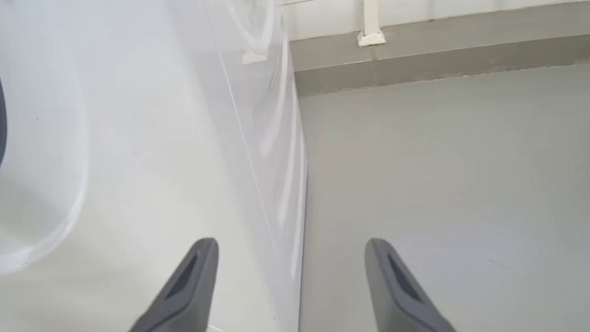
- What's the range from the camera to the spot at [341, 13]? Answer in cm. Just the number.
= 93.7
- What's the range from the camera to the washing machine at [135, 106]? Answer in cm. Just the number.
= 20.2
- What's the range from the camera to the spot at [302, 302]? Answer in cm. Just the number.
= 47.7
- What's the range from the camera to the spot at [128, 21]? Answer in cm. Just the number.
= 17.6
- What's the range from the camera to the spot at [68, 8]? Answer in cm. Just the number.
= 17.4
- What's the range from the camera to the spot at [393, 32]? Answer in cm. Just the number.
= 98.3
